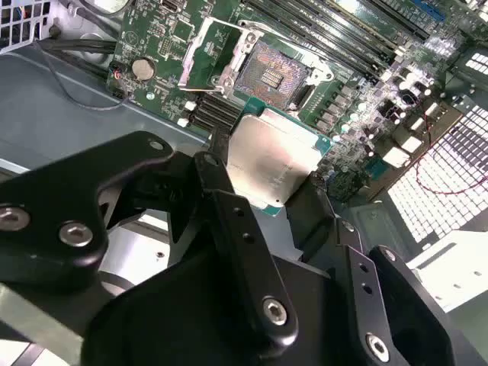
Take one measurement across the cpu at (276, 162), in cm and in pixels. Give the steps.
Physical size ~ 4.2 cm
Edges: (229, 136), (304, 179)
Size in the image = sqrt((304 - 229)**2 + (179 - 136)**2) = 86 px
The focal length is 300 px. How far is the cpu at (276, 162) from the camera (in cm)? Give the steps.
Distance from the camera = focal length * physical size / size in the image = 300 * 4.2 / 86 = 14.7 cm
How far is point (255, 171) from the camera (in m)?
0.15
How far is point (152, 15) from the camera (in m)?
0.27
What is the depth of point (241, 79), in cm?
29.2
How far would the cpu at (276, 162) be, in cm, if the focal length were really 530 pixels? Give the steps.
Distance from the camera = focal length * physical size / size in the image = 530 * 4.2 / 86 = 25.9 cm
